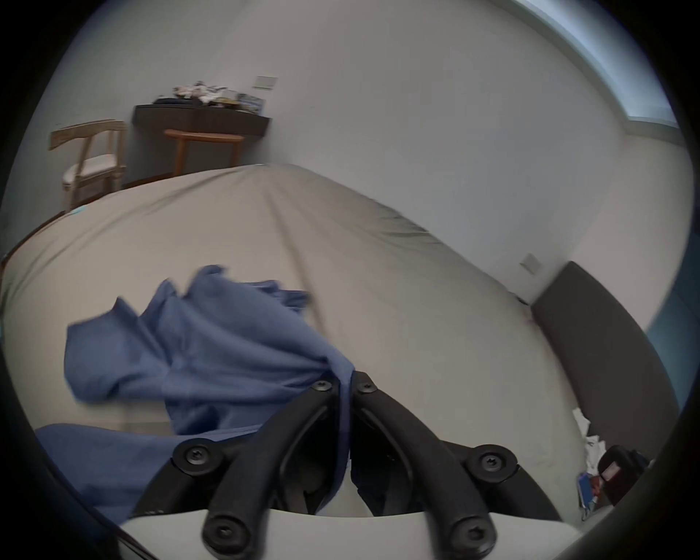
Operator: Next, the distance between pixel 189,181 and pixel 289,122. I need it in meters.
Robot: About 0.893 meters apart.
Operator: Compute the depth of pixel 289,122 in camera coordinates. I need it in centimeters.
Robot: It's roughly 103.1 centimeters from the lens.
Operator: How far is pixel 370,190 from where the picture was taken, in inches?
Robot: Around 45.3 inches.
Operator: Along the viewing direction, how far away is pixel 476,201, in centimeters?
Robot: About 101.4 centimeters.
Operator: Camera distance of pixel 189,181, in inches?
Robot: Maybe 18.8 inches.
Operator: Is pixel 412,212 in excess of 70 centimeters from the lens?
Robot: Yes.
